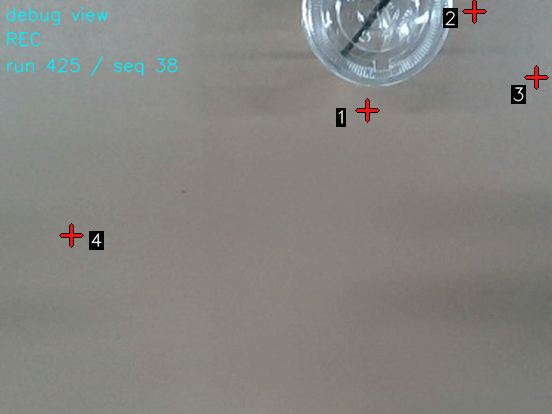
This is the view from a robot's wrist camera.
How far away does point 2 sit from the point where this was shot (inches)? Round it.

About 20 in.

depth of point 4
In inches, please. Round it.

About 22 in.

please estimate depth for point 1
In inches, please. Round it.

About 21 in.

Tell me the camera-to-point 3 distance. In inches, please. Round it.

About 20 in.

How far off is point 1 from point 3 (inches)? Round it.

About 6 in.

